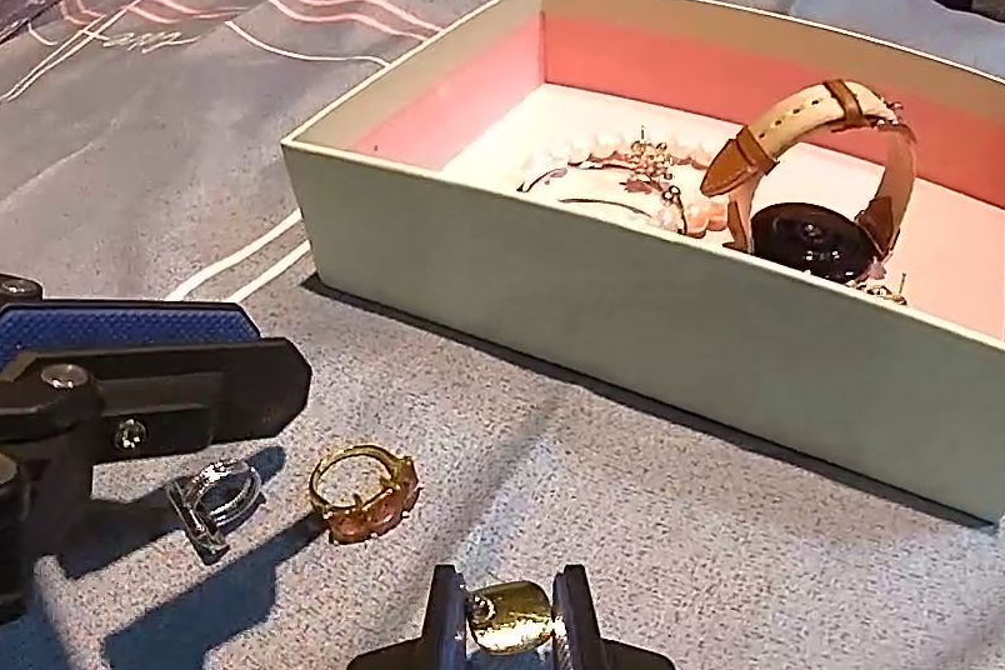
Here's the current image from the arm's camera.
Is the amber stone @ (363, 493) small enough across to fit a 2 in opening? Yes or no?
yes
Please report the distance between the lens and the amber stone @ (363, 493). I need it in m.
It's roughly 0.164 m from the lens.
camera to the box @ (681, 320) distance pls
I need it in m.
Somewhere near 0.161 m.
